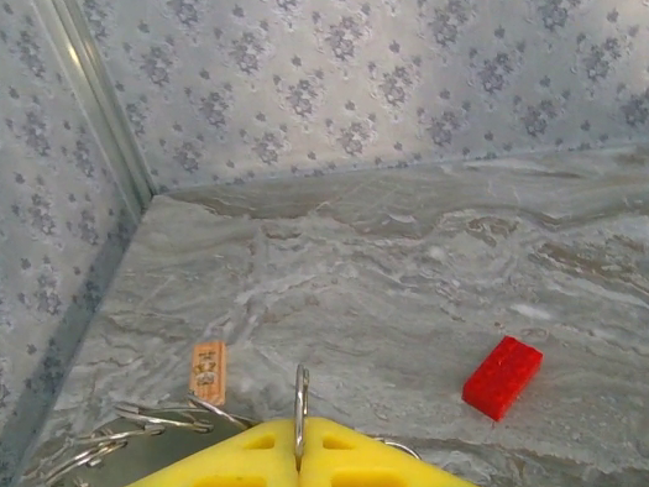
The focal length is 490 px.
Would a gripper starting at the left edge of the image have more or less risk of hitting the red block at [498, 381] than one at the right edge?
[a] more [b] less
[b] less
Suppose a gust pushed the small orange tag at [207, 373] rightward in the camera's view. Would that bring it nearer to the red block at [498, 381] side to side?
[a] no [b] yes
[b] yes
